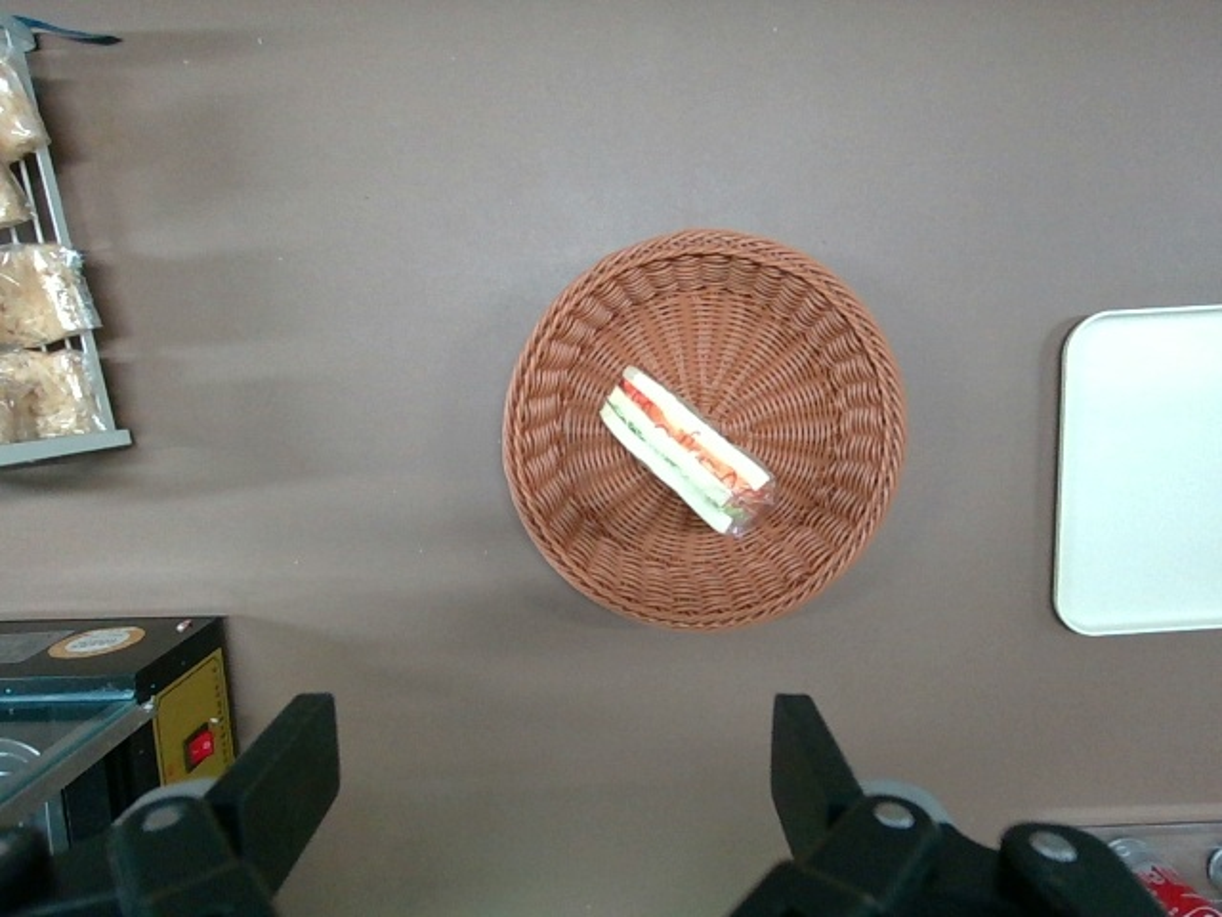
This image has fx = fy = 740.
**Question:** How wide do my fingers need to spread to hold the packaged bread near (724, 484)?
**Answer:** The real width of the packaged bread near (724, 484) is roughly 1.9 inches.

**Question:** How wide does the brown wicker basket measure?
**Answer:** Edge to edge, the brown wicker basket spans 11.5 inches.

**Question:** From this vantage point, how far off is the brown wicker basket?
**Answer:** Seen from the camera, the brown wicker basket lies at a depth of 22.6 inches.

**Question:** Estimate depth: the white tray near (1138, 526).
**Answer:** Relative to the camera, the white tray near (1138, 526) sits at a depth of 24.0 inches.

